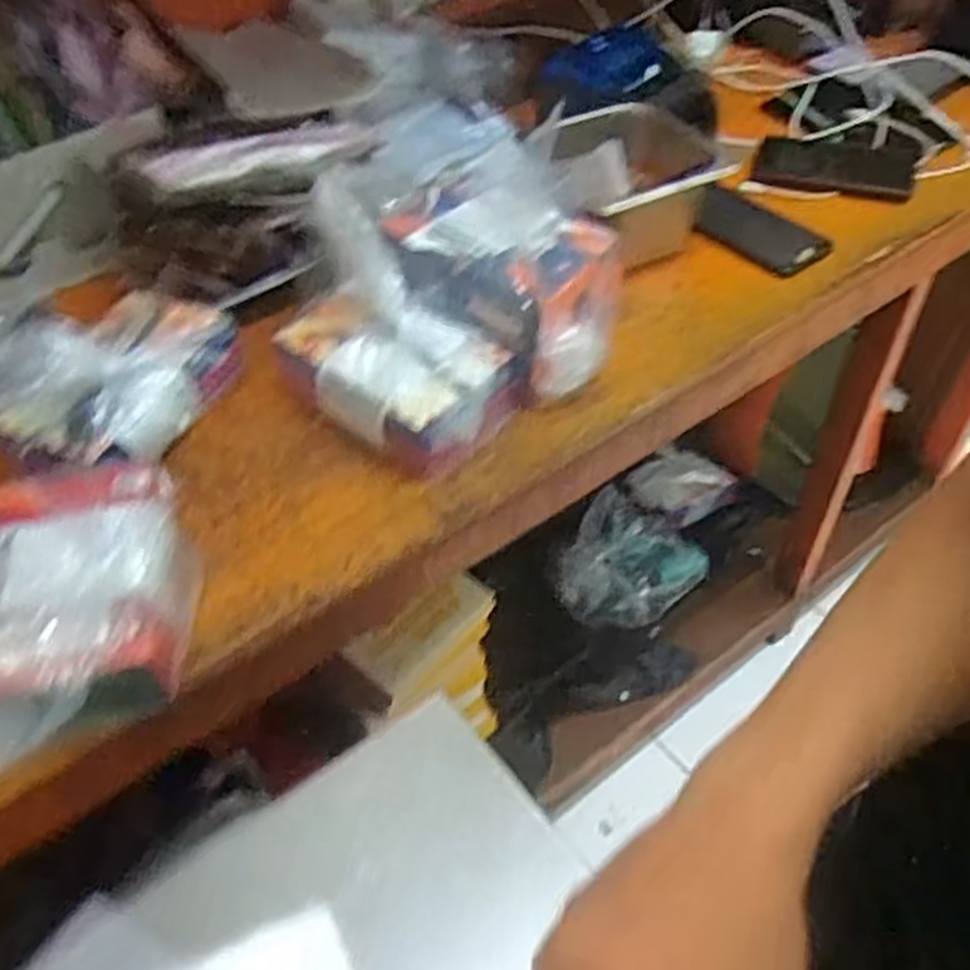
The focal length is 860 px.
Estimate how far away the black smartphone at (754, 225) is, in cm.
88.6
